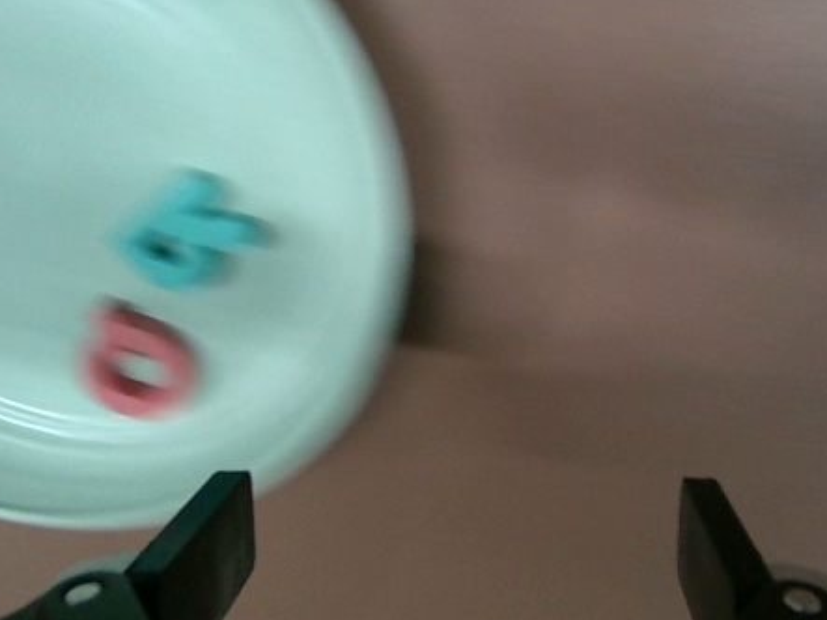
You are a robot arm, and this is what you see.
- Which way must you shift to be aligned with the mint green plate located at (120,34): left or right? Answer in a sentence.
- To line up with the mint green plate located at (120,34), the gripper must shift left.
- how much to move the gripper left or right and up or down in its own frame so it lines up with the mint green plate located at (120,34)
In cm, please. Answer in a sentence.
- Aligning the claw with the mint green plate located at (120,34) in the gripper's own frame takes 9.4 centimetres left and 11.4 centimetres up.
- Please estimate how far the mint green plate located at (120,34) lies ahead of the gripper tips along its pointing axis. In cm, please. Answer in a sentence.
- Along the gripper's pointing direction, the mint green plate located at (120,34) lies ahead of the fingertips by 3.7 centimetres.
